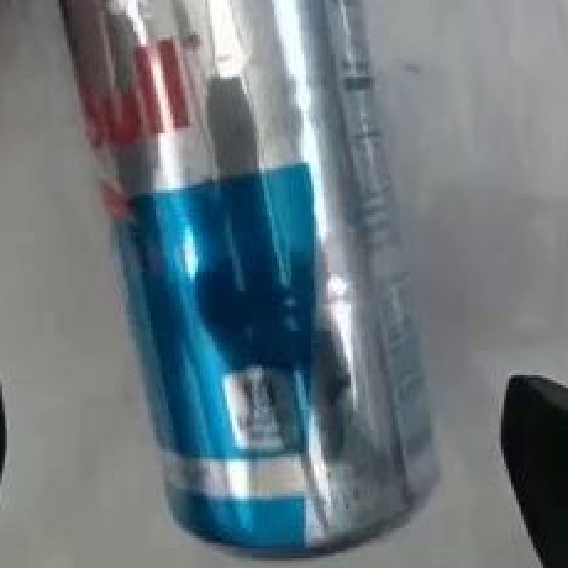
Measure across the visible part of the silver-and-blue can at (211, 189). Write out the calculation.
Physical span ≈ 5.0 cm
Opposite edges: (109, 207), (384, 160)
Apparent span = sqrt((384 - 109)^2 + (207 - 160)^2) = 279 px
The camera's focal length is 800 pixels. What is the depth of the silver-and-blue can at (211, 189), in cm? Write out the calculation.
Depth = focal length * physical span / apparent span = 800 * 5.0 / 279 = 14.3 cm
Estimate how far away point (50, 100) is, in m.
0.189
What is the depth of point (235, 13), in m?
0.129
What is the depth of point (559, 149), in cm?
17.2
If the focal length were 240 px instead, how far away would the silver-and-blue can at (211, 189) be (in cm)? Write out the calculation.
Depth = focal length * physical span / apparent span = 240 * 5.0 / 279 = 4.3 cm
